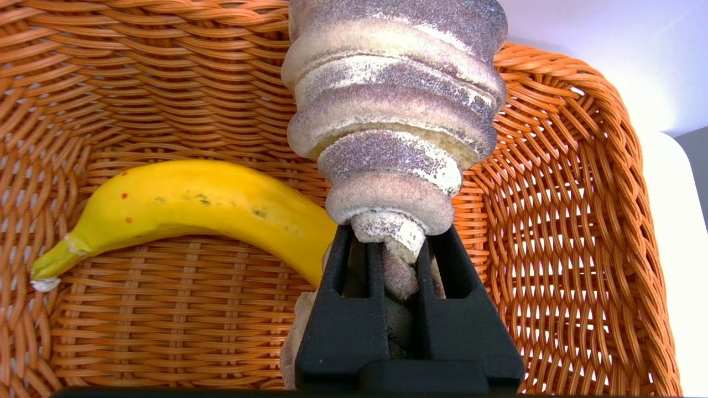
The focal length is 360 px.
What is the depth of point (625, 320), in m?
0.15
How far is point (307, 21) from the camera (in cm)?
9.1
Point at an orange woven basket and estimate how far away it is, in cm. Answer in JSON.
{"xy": [141, 84], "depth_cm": 15.9}
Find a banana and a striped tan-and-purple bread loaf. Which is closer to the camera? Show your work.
Banana: pixel (173, 198), depth ≈ 14.9 cm
Striped tan-and-purple bread loaf: pixel (394, 82), depth ≈ 8.5 cm
Compare the depths: 8.5 < 14.9
Answer: striped tan-and-purple bread loaf
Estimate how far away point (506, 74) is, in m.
0.16
